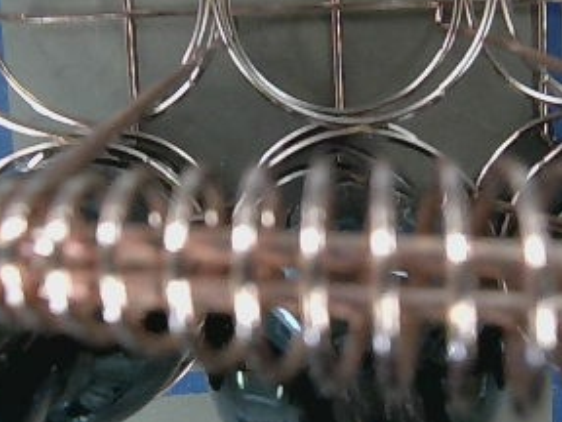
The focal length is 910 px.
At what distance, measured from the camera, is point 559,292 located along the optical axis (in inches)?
6.31

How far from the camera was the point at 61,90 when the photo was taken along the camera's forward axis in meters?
0.387

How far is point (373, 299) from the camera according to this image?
0.145 m

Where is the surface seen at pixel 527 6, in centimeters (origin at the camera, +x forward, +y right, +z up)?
(37.9, 10.5, 8.7)

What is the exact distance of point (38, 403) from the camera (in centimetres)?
17.0

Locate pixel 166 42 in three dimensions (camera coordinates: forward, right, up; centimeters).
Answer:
(38.3, -4.8, 7.1)

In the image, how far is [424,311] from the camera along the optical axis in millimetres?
149

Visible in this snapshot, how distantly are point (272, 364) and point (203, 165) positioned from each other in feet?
0.696

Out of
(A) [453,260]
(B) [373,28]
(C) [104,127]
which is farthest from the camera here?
(B) [373,28]

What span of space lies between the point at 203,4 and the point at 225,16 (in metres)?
0.010

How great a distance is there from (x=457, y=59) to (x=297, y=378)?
0.234m

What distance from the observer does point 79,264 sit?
161mm

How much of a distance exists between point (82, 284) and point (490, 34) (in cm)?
26.6

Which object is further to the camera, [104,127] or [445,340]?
[104,127]

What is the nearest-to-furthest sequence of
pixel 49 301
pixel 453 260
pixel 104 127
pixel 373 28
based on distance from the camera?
pixel 453 260, pixel 49 301, pixel 104 127, pixel 373 28

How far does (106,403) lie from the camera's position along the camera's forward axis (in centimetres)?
24.2

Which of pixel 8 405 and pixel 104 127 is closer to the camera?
pixel 8 405

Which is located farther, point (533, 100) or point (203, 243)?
point (533, 100)

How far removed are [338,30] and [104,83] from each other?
0.333 ft

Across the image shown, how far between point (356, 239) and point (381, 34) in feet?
0.821

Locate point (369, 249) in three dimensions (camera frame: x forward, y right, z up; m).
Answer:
(0.144, 0.014, -0.006)

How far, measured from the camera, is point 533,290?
150 millimetres

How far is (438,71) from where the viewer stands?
0.384m
